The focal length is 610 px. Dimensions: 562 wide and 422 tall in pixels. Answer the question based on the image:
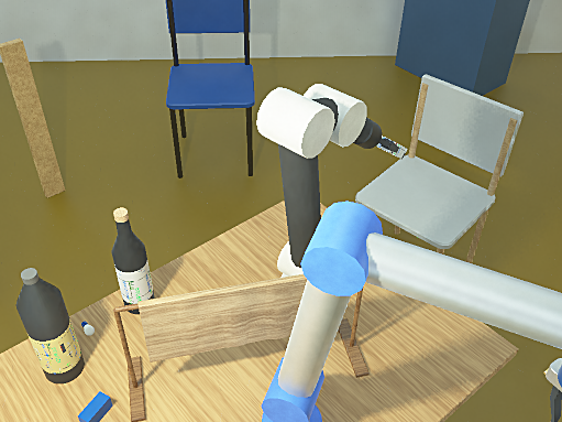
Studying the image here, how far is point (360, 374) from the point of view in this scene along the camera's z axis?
1368mm

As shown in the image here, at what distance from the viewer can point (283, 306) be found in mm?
1257

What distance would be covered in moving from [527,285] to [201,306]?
62.0 cm

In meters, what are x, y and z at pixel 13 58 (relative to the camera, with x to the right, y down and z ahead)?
(-1.165, -0.662, 2.669)

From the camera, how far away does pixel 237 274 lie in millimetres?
1603

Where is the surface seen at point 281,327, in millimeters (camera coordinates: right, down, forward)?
(0, 248, 1296)

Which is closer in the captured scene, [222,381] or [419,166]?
[222,381]

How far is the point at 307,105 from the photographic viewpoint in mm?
1124

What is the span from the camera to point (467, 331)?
1.48 metres

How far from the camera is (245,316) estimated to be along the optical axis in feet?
4.10

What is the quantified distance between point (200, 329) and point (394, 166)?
1606mm

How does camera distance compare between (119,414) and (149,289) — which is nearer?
(119,414)

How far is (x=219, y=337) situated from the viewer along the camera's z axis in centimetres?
127.2

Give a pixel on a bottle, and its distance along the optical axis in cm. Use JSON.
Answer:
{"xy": [50, 328], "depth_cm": 122.9}

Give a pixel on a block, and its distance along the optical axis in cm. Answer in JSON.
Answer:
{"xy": [95, 411], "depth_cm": 126.1}

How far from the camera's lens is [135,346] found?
56.19 inches

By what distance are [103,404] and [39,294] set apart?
27.7 cm

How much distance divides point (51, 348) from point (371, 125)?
847 millimetres

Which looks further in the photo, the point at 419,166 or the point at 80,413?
the point at 419,166
